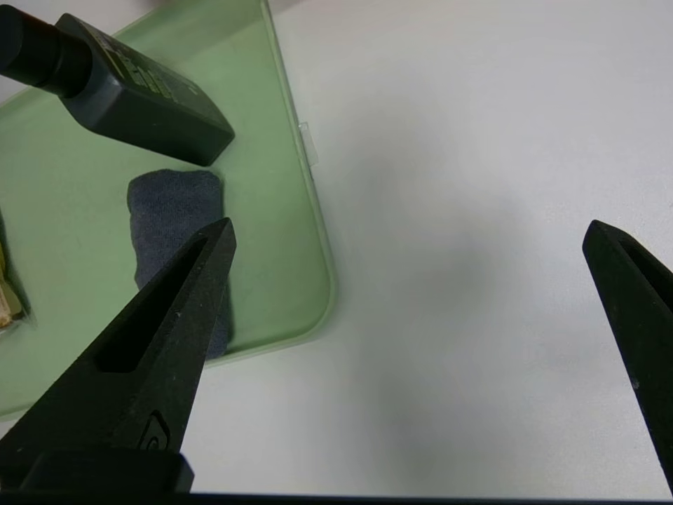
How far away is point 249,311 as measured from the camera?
1.048 ft

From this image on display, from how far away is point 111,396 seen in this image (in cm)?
6.9

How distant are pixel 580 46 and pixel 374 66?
12.2 centimetres

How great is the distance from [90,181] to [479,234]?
316 millimetres

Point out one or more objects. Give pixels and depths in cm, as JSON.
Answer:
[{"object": "towel", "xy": [172, 211], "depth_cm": 29.5}, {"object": "bottle", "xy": [127, 105], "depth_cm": 25.3}, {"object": "tray", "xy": [57, 183], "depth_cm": 40.4}]

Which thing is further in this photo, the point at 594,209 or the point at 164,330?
the point at 594,209

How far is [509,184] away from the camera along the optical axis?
255 millimetres

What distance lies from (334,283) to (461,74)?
0.492ft

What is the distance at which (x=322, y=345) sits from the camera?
0.296 meters

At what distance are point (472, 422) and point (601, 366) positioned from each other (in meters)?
0.077

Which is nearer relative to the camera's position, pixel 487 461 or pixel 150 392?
pixel 150 392

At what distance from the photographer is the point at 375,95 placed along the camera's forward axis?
292mm

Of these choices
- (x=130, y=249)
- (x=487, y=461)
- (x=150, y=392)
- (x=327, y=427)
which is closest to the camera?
(x=150, y=392)

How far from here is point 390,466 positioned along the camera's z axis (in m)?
0.273

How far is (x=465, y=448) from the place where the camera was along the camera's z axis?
10.05 inches

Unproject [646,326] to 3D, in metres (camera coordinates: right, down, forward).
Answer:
(0.064, 0.015, 0.089)

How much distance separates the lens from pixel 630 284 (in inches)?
3.81

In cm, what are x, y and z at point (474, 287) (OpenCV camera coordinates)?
(8.0, 2.1, 25.9)
